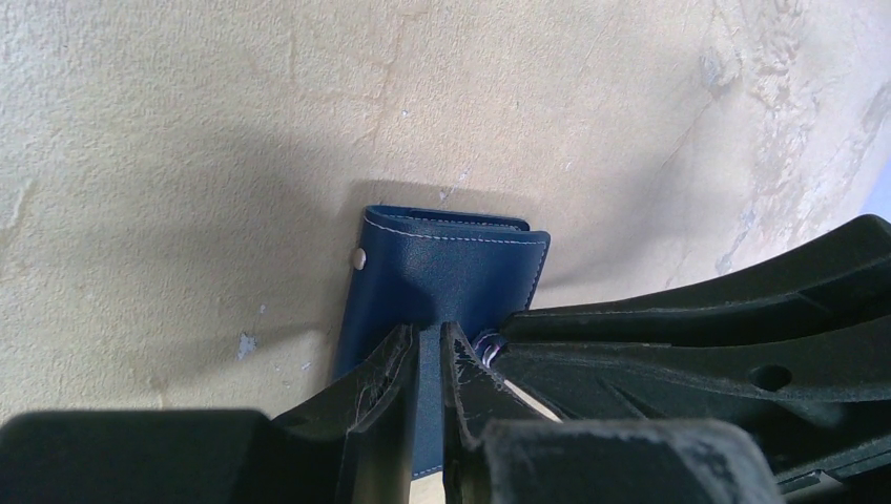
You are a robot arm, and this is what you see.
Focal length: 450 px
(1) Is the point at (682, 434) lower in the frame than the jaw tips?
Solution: Yes.
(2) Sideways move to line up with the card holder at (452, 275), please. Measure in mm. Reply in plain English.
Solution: 8 millimeters right to line up with the card holder at (452, 275).
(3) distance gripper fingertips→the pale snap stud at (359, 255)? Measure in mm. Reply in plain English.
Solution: Distance is 34 millimeters.
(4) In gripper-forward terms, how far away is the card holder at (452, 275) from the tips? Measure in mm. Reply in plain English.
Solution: That'd be 17 millimeters.
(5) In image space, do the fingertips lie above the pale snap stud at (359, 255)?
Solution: No.
